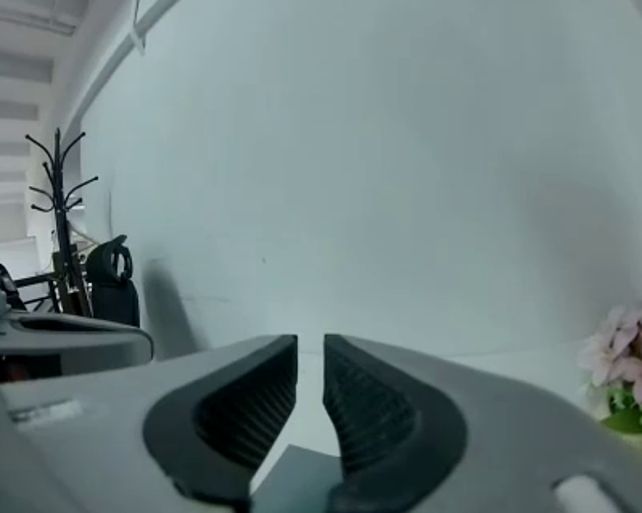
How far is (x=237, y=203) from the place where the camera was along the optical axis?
65.9 cm

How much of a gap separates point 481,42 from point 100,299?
1451mm

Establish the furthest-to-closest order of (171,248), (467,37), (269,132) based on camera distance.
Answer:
(171,248)
(269,132)
(467,37)

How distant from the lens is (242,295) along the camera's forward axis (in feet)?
2.365

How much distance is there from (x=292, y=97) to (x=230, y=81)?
0.249m

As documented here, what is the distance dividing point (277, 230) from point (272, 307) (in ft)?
0.722

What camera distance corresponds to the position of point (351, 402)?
0.092 metres

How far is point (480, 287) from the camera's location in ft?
1.484

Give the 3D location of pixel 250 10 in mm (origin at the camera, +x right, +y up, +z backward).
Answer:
(-218, 758, -503)

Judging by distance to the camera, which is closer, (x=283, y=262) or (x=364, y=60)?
(x=364, y=60)

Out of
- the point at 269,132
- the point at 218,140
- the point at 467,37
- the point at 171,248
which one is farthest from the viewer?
the point at 171,248

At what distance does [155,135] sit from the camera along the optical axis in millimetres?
782

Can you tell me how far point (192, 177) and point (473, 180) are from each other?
2.631ft

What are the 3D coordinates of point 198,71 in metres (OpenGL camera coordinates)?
(-0.428, 0.629, -0.631)

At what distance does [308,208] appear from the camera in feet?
1.872

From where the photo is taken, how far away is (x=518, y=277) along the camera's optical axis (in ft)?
1.367

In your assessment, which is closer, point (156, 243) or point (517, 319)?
point (517, 319)

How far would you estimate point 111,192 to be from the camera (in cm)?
103.7

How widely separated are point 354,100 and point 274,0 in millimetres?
454

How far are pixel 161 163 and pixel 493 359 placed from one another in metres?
1.182

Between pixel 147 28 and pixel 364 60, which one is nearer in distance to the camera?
pixel 364 60

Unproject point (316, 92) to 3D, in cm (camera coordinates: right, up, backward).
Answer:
(-0.8, 38.8, -49.6)

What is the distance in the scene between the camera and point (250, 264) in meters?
0.682
